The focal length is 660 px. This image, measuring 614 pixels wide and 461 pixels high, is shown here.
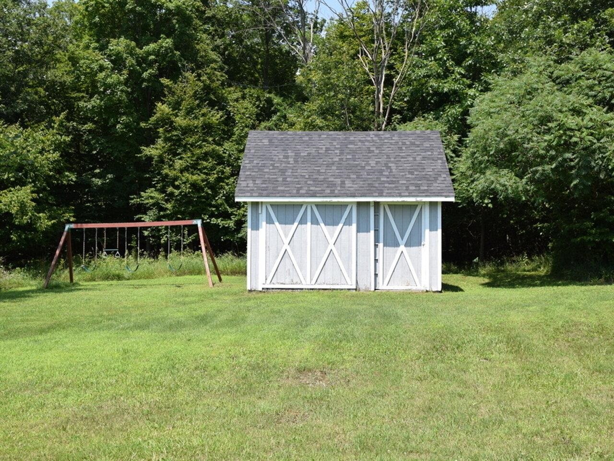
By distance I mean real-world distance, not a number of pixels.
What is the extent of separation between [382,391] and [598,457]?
2.45 meters

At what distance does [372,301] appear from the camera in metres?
14.7

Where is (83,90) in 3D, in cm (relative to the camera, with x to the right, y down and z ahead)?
(-1019, -639, 3008)

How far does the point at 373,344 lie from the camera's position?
928 cm

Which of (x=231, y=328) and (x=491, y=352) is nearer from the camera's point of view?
(x=491, y=352)

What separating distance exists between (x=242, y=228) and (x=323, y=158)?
373 inches

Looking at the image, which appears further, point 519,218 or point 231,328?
point 519,218

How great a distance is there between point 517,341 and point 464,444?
165 inches

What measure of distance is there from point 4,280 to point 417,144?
13.5 meters

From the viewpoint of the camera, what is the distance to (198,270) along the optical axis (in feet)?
80.6

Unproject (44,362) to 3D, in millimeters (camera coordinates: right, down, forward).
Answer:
(-3374, 1698, 8484)

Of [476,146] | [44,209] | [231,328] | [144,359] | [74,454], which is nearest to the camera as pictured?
[74,454]

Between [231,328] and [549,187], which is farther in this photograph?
[549,187]

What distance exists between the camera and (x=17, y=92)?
2752 centimetres

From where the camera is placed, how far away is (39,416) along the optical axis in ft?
21.0

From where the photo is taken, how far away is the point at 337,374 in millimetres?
7844

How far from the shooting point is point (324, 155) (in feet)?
63.4

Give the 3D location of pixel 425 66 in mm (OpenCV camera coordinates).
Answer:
(5154, -7111, 28672)

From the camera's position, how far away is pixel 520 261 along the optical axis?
26.1 metres

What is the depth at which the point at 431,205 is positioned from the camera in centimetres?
1761

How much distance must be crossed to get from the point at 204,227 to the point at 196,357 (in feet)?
71.8

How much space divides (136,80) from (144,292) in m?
15.9

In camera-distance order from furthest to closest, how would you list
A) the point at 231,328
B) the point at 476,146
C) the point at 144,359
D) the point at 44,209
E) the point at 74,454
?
1. the point at 44,209
2. the point at 476,146
3. the point at 231,328
4. the point at 144,359
5. the point at 74,454
